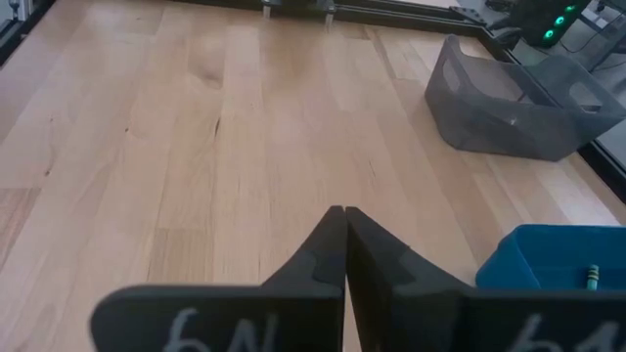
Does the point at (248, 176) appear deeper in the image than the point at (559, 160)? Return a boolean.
False
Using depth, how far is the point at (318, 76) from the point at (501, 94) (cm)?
28 centimetres
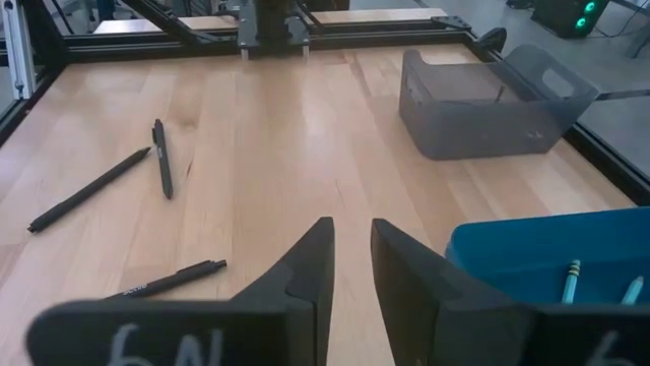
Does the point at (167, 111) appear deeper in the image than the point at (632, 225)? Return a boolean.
True
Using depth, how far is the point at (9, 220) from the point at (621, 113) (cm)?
281 centimetres
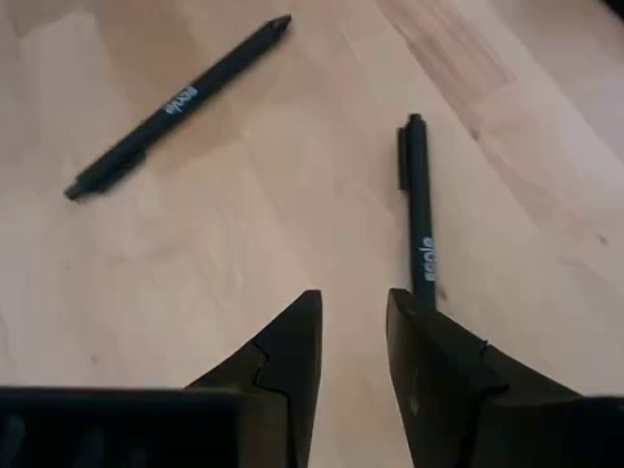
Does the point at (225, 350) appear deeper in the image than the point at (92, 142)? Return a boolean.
False
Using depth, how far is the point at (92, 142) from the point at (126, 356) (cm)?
11 centimetres
